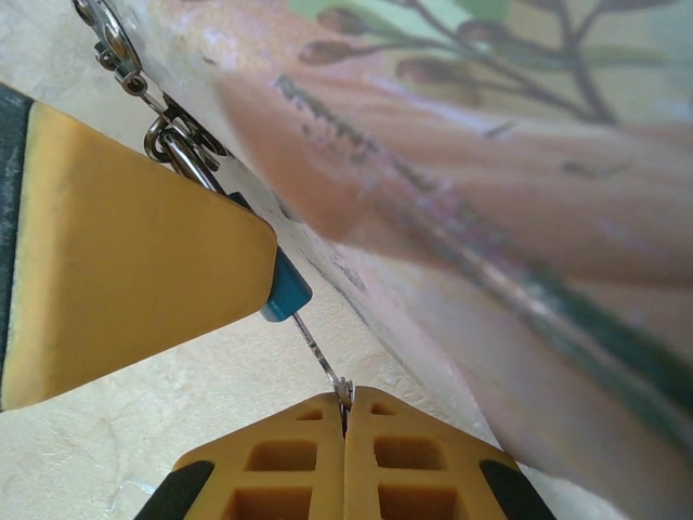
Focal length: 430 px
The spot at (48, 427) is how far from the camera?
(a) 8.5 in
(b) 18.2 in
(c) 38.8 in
a
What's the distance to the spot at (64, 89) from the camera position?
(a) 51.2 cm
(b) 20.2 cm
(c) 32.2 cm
c
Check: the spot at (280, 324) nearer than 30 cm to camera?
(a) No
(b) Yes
b
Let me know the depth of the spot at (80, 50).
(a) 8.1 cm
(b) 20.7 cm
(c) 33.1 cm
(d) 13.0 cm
c
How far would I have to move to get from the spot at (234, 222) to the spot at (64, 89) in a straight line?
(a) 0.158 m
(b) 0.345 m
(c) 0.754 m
b
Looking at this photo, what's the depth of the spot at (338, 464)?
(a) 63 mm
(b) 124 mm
a
